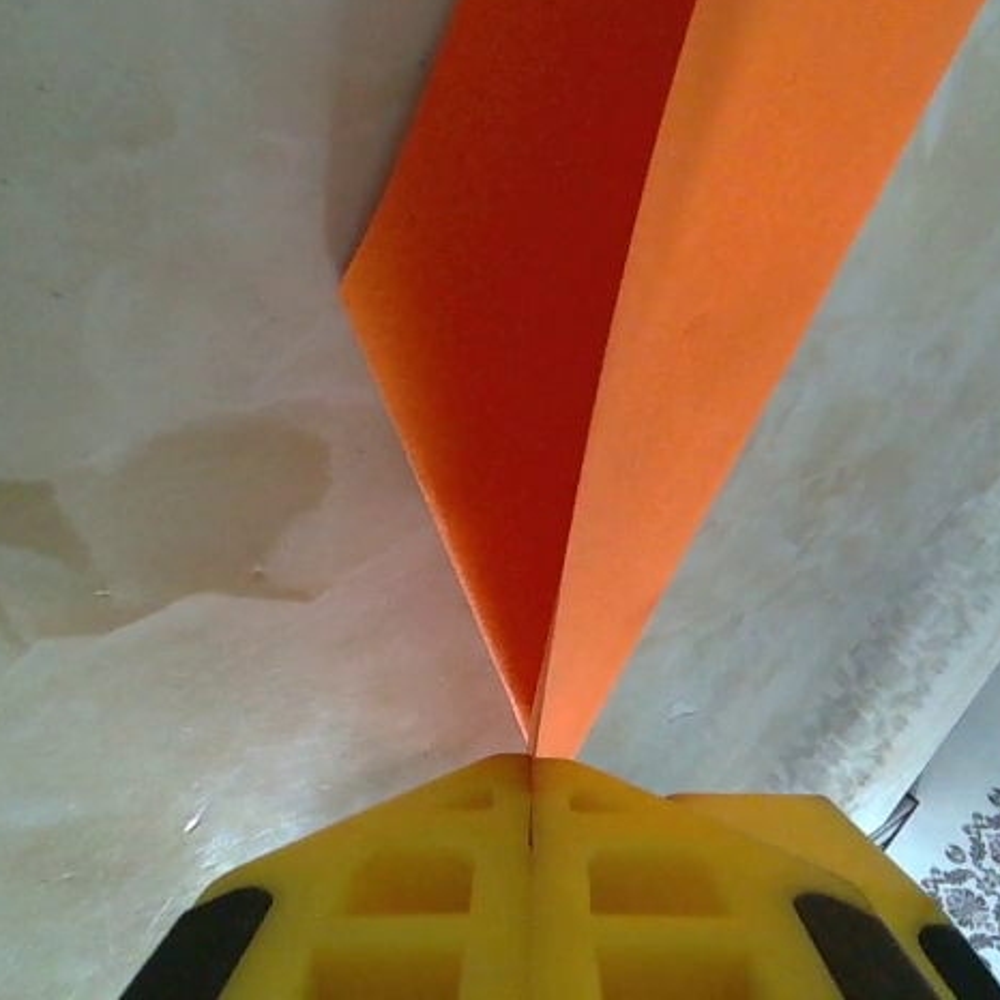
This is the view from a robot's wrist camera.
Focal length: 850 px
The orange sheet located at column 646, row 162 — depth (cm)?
8.8
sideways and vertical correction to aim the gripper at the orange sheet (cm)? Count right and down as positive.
[1.2, -6.4]
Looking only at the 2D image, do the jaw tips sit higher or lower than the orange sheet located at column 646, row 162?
lower
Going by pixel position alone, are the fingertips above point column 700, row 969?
yes
